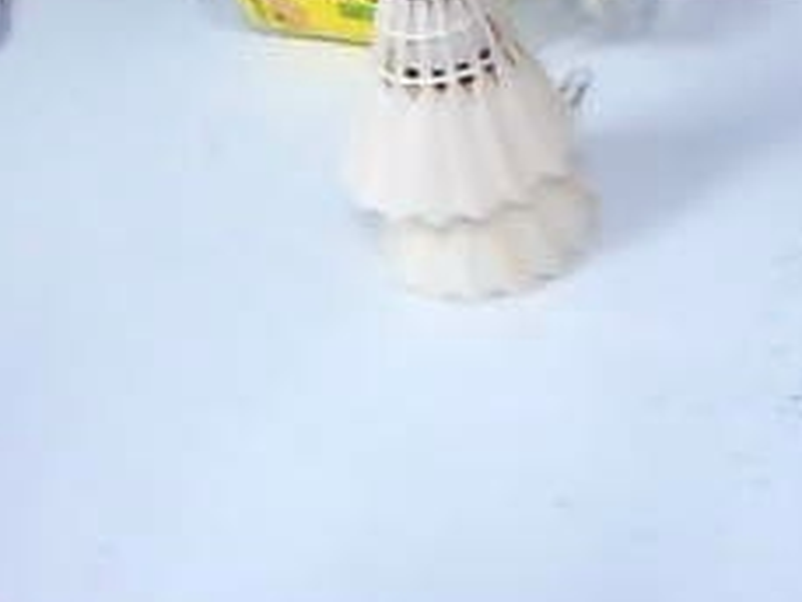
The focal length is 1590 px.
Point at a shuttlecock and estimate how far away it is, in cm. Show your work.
Position in the image: (464, 148)
Edges: (352, 143), (523, 54)
Apparent span = sqrt((523 - 352)^2 + (143 - 54)^2) = 193 px
Physical span: about 5.2 cm
Distance from the camera = focal length * physical span / apparent span = 1590 * 5.2 / 193 = 42.8 cm
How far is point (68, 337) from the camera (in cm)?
45.7
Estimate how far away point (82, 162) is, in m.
0.533
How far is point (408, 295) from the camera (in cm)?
44.4
